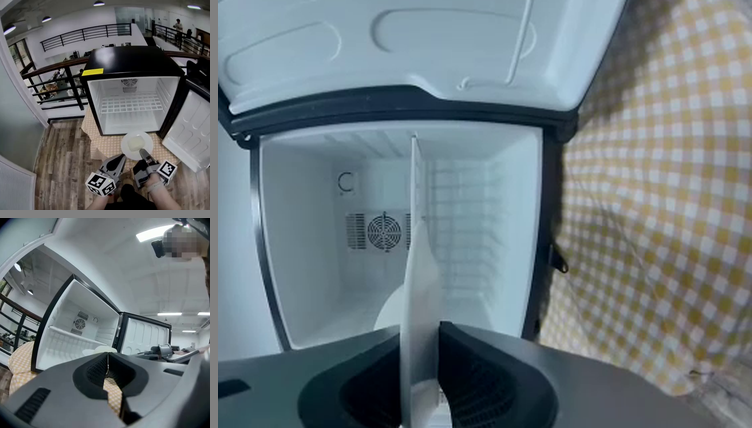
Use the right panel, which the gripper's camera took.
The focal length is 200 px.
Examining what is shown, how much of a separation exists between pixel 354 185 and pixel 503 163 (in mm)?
330

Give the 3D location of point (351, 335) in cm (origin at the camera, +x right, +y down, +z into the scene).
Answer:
(-23.9, 23.1, 28.6)

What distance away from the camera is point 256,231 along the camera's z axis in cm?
18.2

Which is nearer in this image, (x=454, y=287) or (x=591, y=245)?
(x=591, y=245)

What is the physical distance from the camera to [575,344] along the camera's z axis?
0.813 feet

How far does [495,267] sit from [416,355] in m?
0.364

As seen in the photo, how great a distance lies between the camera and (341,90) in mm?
150

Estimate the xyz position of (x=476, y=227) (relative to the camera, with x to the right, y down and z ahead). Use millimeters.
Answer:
(-18, 33, 482)

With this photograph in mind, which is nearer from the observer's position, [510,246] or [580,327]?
[580,327]

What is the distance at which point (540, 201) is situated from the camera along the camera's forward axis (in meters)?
0.292

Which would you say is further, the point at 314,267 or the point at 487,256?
the point at 487,256

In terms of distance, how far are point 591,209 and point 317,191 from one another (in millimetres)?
476

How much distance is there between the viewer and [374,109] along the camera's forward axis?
0.176 m

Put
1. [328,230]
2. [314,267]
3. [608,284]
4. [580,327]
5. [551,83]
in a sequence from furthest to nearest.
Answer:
[328,230]
[314,267]
[580,327]
[608,284]
[551,83]

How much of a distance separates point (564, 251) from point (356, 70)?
33.8 centimetres

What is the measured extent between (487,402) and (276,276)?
0.357m

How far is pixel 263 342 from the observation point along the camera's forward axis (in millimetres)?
784

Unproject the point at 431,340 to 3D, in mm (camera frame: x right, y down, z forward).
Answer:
(-24, 64, 89)

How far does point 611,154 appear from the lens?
220mm

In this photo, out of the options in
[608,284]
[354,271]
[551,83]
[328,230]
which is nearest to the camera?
[551,83]

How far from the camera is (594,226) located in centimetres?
24.7

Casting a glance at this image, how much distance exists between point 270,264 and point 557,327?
46.1 centimetres

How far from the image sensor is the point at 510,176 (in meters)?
0.370
